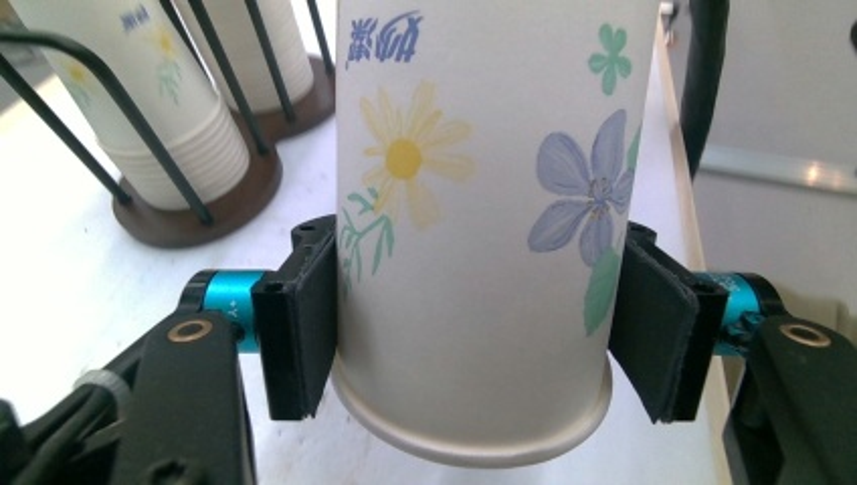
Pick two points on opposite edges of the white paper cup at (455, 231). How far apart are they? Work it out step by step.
Actual span ≈ 4.4 cm
Endpoints: (338, 230), (623, 234)
Span in the image = √((623 − 338)² + (234 − 230)²) = 285 px
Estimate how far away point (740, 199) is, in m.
1.02
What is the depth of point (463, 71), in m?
0.05
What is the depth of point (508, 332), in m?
0.06
